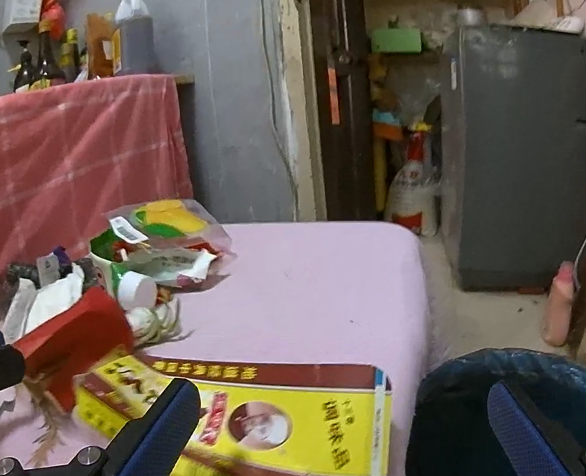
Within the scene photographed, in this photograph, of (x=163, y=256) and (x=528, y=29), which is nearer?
(x=163, y=256)

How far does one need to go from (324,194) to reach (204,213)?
0.435m

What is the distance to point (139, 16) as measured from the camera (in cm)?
54.9

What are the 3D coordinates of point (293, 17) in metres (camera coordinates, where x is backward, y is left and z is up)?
(-0.597, 0.015, 0.438)

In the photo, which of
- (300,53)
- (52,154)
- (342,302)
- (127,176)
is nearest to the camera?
(342,302)

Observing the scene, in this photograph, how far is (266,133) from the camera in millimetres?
702

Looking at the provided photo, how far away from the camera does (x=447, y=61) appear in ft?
3.285

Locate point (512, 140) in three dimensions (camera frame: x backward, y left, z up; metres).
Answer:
(-0.831, -0.608, 0.298)

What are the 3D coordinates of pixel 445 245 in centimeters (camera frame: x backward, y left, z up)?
(-128.3, -59.5, -2.1)

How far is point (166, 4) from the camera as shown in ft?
2.134

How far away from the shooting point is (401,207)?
1.536m

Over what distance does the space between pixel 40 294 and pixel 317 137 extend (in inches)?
23.47

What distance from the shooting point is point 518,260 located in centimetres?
95.0

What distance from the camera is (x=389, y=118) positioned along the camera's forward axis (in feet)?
4.623

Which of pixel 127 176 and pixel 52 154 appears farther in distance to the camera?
pixel 127 176

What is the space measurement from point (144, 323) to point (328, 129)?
0.636 m

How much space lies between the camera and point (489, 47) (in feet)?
2.475

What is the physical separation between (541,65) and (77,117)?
108.6cm

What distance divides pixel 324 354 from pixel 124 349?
0.131 meters

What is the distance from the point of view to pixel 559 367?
0.260 m

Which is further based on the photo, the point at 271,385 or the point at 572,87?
the point at 572,87

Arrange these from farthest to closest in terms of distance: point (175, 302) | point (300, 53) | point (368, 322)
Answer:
1. point (300, 53)
2. point (175, 302)
3. point (368, 322)

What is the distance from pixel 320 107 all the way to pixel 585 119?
0.780 m
